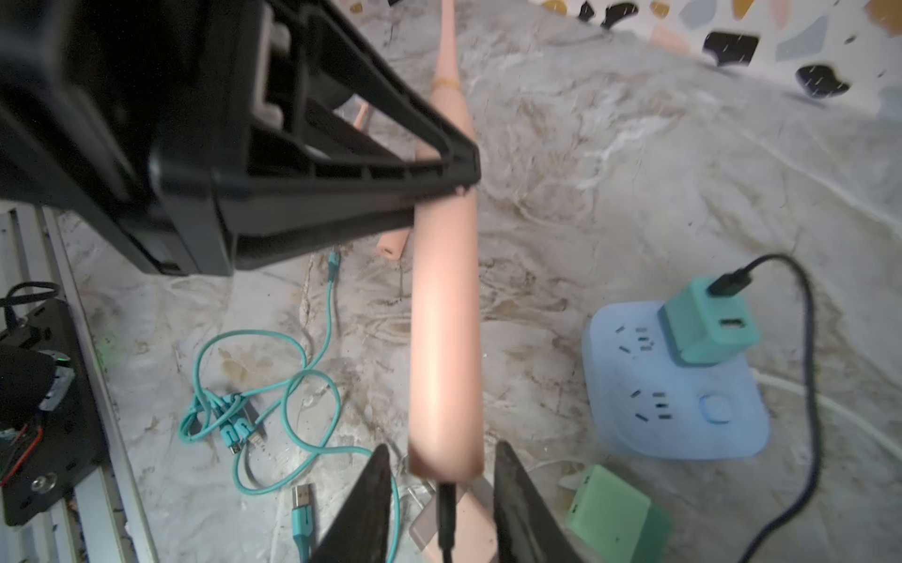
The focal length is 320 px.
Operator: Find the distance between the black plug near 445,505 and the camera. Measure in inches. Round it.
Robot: 4 inches
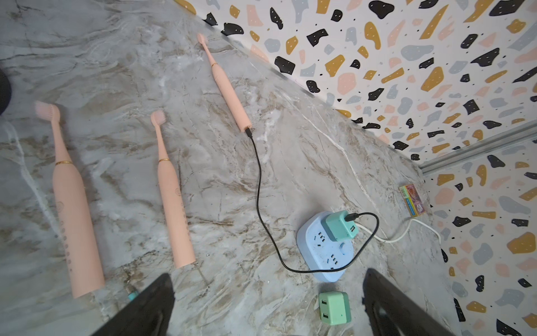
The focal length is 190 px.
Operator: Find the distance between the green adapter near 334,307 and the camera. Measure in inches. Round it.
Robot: 12 inches
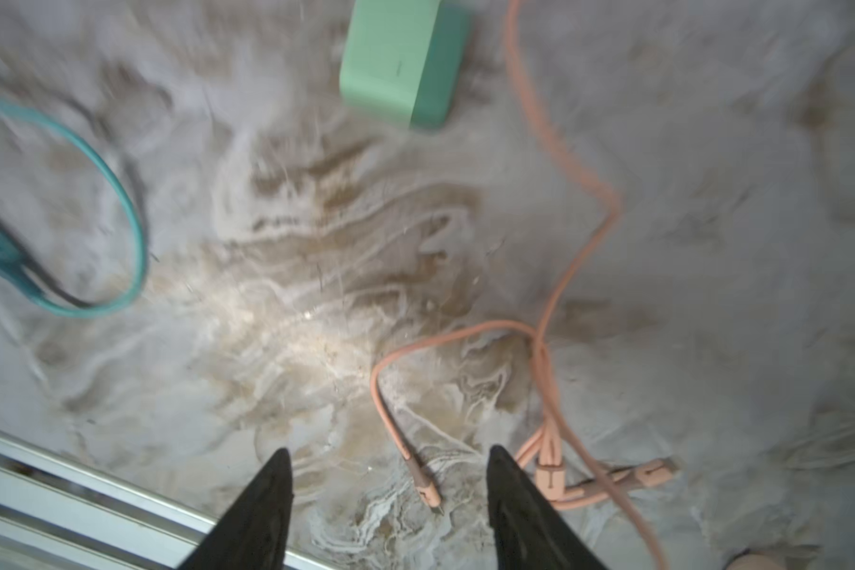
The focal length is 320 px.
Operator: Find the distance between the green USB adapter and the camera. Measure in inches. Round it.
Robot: 5 inches
